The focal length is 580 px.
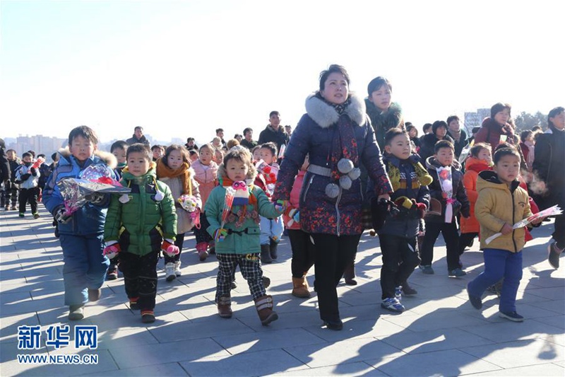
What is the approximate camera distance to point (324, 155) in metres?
5.02

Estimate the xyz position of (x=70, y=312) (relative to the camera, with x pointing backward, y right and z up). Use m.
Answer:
(-5.26, -1.91, -1.12)

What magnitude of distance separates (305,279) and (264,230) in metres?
1.71

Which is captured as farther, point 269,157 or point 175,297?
point 269,157

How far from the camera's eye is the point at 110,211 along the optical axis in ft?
17.2

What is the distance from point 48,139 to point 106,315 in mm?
68516

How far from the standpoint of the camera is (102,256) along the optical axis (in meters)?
5.55

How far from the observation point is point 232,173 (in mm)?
5527

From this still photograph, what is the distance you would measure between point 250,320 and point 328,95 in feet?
6.92

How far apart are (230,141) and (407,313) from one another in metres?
5.80

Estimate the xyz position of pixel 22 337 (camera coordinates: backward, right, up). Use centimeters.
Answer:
(-453, -202, -116)

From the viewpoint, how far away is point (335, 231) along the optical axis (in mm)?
4926

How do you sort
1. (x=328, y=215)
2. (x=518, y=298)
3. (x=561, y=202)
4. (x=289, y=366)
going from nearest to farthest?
(x=289, y=366) → (x=328, y=215) → (x=518, y=298) → (x=561, y=202)

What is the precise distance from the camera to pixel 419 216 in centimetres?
562

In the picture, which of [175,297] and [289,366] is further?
[175,297]

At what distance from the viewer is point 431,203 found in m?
6.14

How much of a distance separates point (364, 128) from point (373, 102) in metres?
1.11

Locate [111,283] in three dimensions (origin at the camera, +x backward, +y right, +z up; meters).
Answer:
(-6.84, -2.00, -1.12)

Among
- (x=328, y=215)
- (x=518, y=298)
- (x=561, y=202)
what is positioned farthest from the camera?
(x=561, y=202)

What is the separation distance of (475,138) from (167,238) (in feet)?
15.8

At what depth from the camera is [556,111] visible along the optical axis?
746 centimetres

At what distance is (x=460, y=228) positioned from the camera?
7.72 meters
